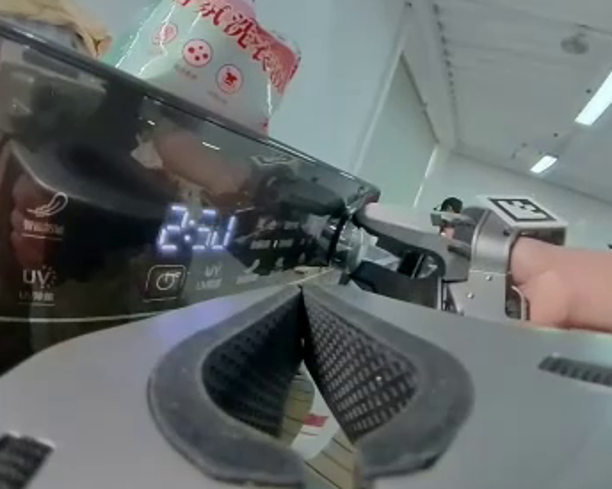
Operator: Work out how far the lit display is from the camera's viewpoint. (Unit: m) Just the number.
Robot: 0.12
